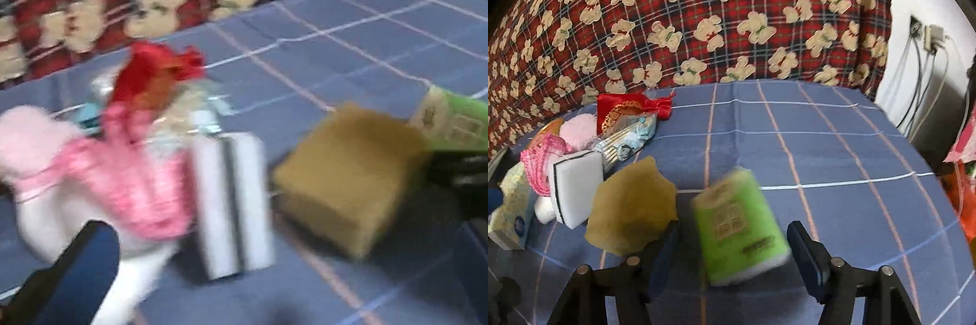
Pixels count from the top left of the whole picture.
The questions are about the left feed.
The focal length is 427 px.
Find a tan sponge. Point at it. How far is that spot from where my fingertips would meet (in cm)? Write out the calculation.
Where the fingertips would meet: pixel (284, 217), depth ≈ 13.1 cm
Tan sponge: pixel (354, 188), depth ≈ 19.1 cm
Forward = object depth − fingertip depth = 19.1 − 13.1 = 6.0 cm
Right of the fingertips ≈ 3.2 cm
Down from the fingertips ≈ 0.3 cm
Distance = √(forward² + right² + down²) = √(6.0² + 3.2² + 0.3²) = 6.8 cm
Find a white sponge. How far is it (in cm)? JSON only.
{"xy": [232, 205], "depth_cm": 17.2}
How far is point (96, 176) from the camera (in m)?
0.148
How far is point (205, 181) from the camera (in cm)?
16.9
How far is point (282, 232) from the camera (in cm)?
22.2
